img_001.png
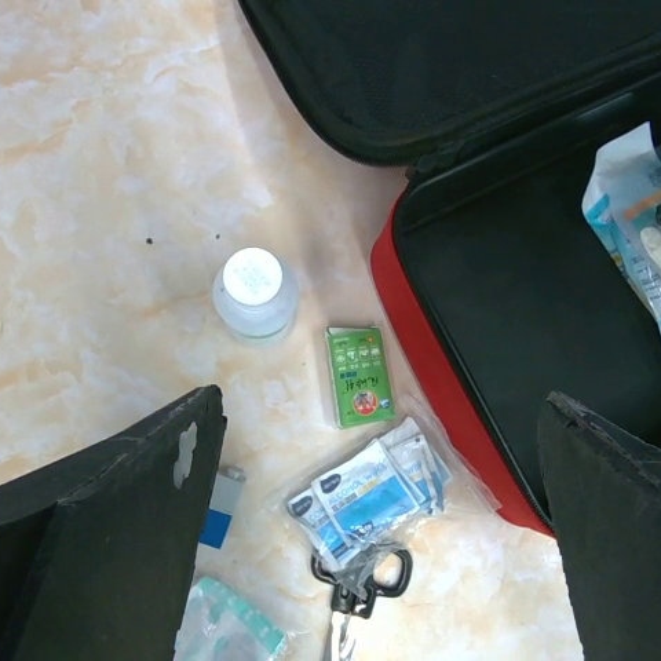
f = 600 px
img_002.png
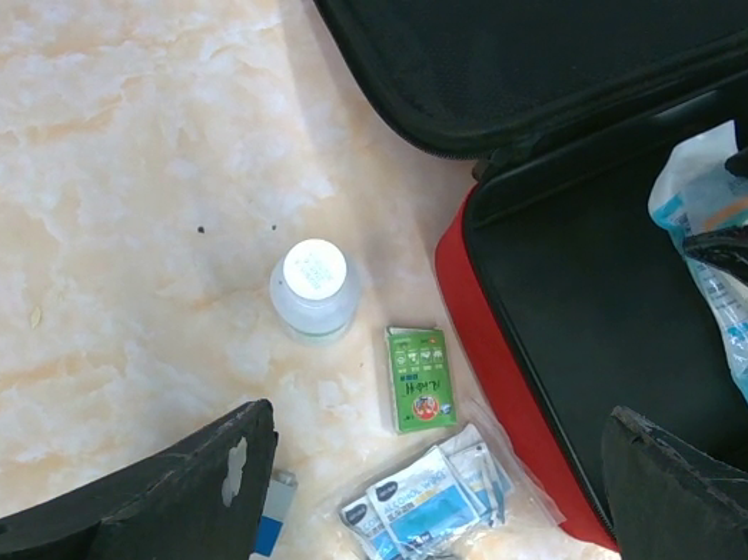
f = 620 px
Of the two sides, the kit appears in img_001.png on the right.
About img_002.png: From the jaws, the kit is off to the right as seen in the photo.
